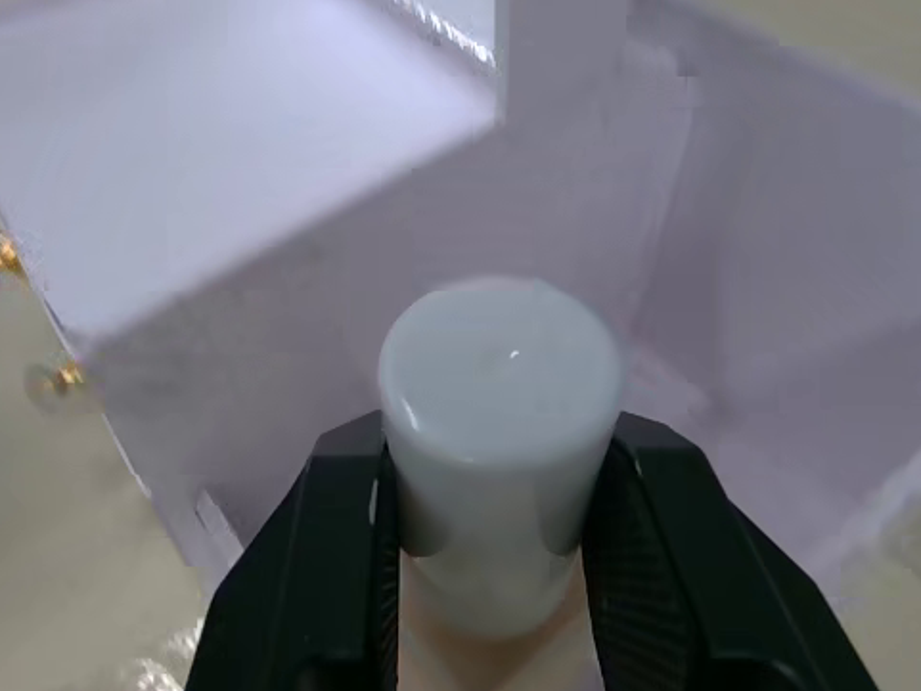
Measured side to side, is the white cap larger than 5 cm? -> No
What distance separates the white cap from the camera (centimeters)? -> 7.4
